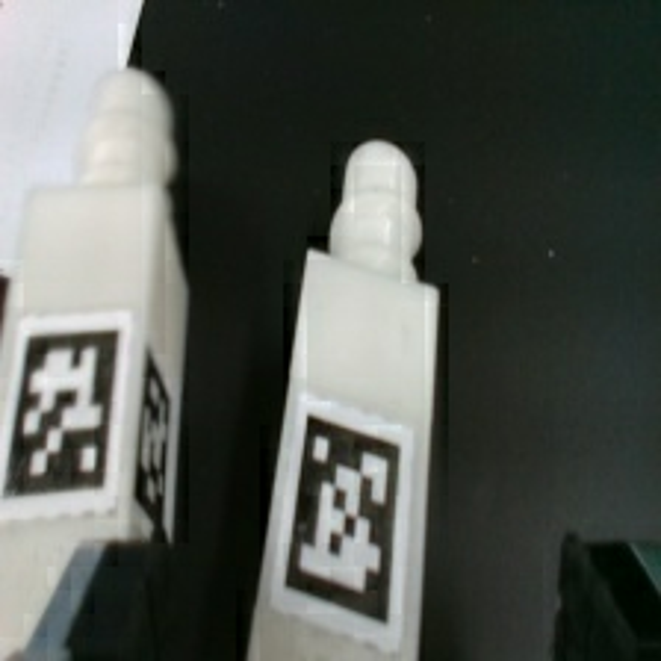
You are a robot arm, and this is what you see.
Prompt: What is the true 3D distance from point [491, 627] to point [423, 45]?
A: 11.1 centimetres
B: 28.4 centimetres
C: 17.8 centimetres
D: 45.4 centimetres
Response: A: 11.1 centimetres

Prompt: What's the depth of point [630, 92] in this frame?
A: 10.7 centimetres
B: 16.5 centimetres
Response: B: 16.5 centimetres

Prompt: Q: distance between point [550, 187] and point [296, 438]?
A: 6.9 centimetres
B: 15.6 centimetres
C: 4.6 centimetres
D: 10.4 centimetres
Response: D: 10.4 centimetres

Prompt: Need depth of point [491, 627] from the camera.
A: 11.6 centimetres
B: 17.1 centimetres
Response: A: 11.6 centimetres

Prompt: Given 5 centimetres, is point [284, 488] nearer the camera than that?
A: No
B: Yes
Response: A: No

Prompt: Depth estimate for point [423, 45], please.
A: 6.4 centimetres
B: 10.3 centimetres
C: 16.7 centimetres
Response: C: 16.7 centimetres

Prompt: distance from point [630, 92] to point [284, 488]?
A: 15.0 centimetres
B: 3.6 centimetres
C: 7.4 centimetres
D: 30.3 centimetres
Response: A: 15.0 centimetres

